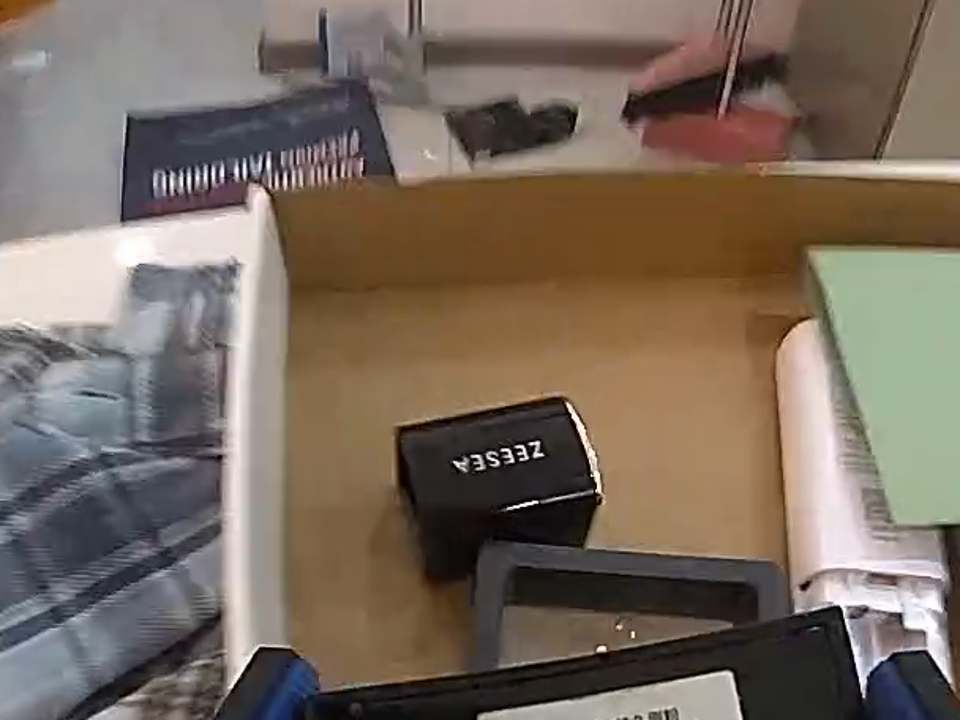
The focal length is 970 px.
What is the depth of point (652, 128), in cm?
151.6
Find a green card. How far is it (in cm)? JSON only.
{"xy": [957, 384], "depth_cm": 24.7}
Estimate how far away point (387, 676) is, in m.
0.20
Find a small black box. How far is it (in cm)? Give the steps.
Location: (495, 469)
Endpoints: (402, 509), (599, 469)
Apparent span = sqrt((599 - 402)**2 + (509 - 469)**2) = 201 px
Actual span ~ 4.3 cm
Distance from the camera = focal length * actual span / apparent span = 970 * 4.3 / 201 = 20.8 cm
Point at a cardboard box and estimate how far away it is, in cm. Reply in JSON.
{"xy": [256, 449], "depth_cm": 20.1}
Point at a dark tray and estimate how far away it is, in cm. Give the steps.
Location: (619, 589)
Endpoints: (473, 609), (756, 558)
Apparent span = sqrt((756 - 473)**2 + (609 - 558)**2) = 288 px
Actual span ~ 6.4 cm
Distance from the camera = focal length * actual span / apparent span = 970 * 6.4 / 288 = 21.6 cm
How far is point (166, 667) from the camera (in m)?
0.20
